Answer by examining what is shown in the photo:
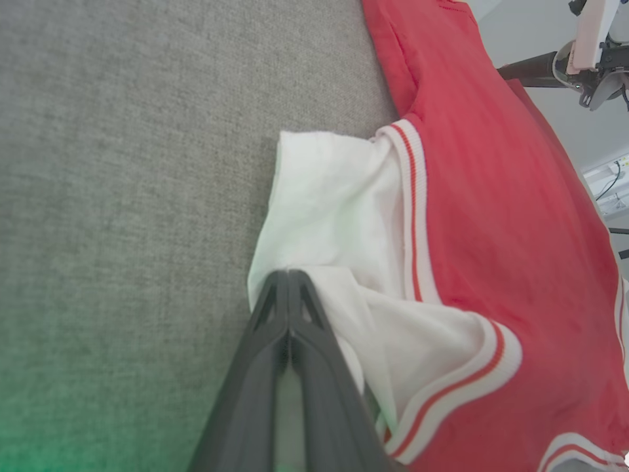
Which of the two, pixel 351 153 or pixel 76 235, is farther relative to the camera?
pixel 351 153

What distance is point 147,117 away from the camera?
3.20 inches

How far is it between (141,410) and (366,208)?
86 mm

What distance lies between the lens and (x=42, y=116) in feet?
0.219

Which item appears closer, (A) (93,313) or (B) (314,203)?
(A) (93,313)

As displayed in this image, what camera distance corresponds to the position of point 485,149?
18.0 cm

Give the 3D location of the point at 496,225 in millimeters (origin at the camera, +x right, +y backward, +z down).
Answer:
(91, -167, -6)

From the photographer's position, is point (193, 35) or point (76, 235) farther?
point (193, 35)

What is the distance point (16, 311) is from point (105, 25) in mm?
75

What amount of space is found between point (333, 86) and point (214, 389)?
0.115 metres

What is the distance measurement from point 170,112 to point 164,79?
1.0 centimetres

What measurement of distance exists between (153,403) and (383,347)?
6.1 centimetres

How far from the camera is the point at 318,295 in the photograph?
86mm

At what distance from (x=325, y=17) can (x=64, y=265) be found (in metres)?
0.144

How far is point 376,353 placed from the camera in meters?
0.095

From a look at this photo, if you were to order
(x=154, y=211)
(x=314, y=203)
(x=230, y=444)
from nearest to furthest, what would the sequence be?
(x=230, y=444) < (x=154, y=211) < (x=314, y=203)

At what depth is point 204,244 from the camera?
0.084 metres

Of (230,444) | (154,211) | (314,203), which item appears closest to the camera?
(230,444)

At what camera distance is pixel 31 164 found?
0.064 m

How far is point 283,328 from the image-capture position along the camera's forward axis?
0.249 feet

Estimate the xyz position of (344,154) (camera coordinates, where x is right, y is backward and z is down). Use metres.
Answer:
(0.010, -0.108, -0.027)

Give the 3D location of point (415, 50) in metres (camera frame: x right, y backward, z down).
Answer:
(0.050, -0.160, -0.092)

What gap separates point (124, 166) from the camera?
7.5 centimetres
